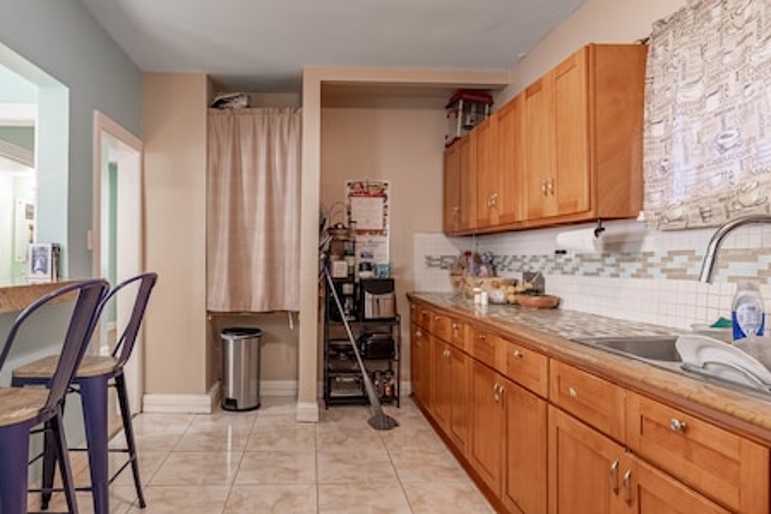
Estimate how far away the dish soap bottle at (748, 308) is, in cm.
153.9
